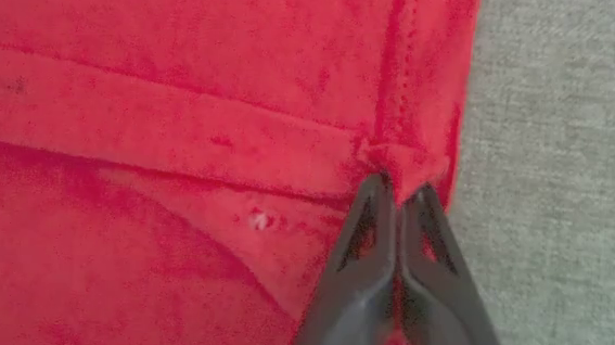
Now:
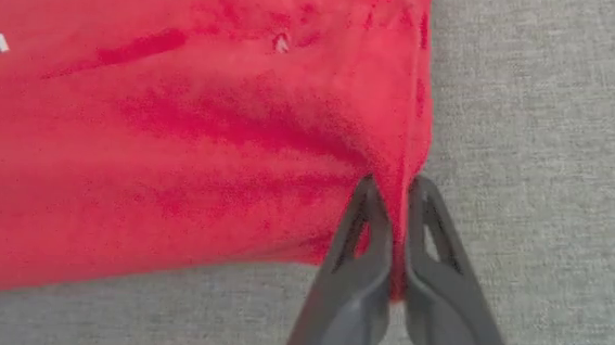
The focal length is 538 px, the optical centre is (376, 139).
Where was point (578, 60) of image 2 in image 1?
out of view
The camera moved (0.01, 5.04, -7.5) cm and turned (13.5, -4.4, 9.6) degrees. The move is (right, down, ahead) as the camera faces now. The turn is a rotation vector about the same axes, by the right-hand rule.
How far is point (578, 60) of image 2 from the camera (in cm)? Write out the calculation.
Match in image 1: out of view, so can't triangulate
Estimated depth ≈ 16.2 cm
